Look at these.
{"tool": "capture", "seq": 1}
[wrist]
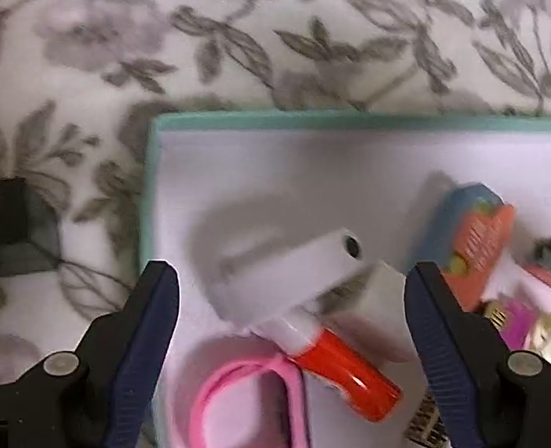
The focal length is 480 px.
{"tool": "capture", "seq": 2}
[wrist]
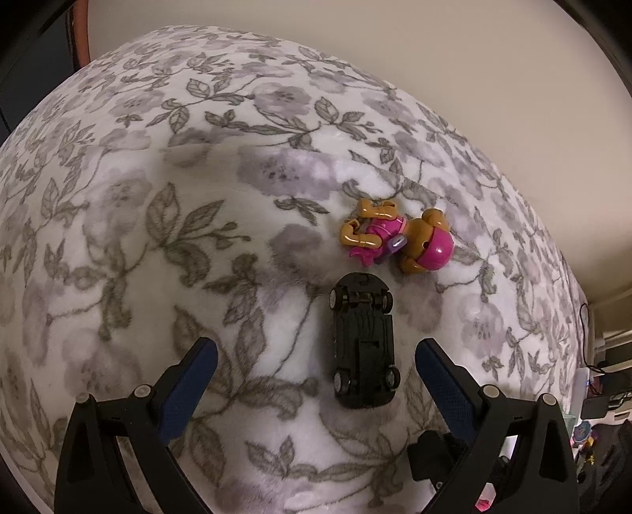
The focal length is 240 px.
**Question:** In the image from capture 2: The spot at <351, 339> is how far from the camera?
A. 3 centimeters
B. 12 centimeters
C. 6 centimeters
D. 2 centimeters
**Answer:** B. 12 centimeters

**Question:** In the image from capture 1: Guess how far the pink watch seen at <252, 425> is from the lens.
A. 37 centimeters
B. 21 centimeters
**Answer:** B. 21 centimeters

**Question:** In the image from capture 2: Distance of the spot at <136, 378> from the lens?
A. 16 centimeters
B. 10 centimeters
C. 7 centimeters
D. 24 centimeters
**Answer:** B. 10 centimeters

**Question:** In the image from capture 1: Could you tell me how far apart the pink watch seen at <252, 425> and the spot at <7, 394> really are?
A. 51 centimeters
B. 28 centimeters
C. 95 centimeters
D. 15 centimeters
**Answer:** D. 15 centimeters

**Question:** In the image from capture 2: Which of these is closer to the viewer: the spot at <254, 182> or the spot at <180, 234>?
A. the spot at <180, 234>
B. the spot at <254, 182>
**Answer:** A. the spot at <180, 234>

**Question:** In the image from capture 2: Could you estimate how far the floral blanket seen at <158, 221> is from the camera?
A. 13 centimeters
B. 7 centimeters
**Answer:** A. 13 centimeters

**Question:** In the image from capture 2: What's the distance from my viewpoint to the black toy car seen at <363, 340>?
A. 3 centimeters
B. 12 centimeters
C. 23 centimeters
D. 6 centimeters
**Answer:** B. 12 centimeters

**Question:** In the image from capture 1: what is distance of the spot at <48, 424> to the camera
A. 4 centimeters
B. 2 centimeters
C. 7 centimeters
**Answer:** C. 7 centimeters

